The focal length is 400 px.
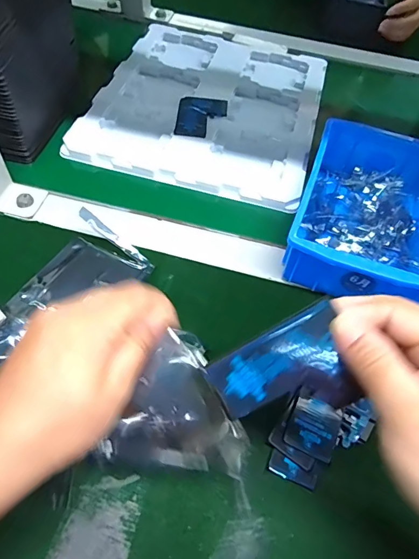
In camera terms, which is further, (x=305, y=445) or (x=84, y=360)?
(x=305, y=445)

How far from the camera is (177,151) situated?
1.556ft

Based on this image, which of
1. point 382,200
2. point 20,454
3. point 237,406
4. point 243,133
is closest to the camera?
point 20,454

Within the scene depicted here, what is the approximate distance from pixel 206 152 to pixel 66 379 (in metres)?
0.357

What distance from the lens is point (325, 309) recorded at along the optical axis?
0.671ft

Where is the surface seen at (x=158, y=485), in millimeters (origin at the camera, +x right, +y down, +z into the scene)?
(-36, 143, 281)

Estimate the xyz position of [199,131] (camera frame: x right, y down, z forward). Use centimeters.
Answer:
(-1.2, -17.8, 48.6)

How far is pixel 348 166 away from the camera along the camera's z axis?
464mm

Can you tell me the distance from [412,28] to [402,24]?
0.024m

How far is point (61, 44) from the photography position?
46.9 centimetres

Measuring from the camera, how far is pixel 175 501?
276mm

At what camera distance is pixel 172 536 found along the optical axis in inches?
10.43

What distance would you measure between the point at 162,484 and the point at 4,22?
1.325 feet

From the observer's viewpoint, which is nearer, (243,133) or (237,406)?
(237,406)

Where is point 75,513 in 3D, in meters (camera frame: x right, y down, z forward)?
(-0.089, 0.155, 0.268)

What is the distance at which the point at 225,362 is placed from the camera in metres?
0.214

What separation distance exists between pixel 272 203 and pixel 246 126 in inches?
5.55

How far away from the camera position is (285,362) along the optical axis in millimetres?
213

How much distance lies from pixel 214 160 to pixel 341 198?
0.496 feet

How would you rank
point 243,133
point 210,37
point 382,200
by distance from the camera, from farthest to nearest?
point 210,37 → point 243,133 → point 382,200

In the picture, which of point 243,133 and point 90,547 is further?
point 243,133

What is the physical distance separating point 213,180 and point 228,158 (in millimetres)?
47

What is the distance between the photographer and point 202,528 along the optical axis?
0.269 meters
